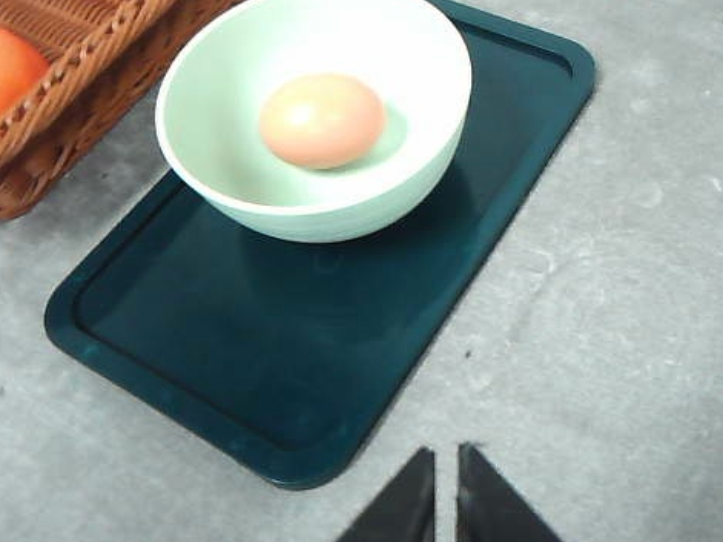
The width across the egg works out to 6 centimeters.
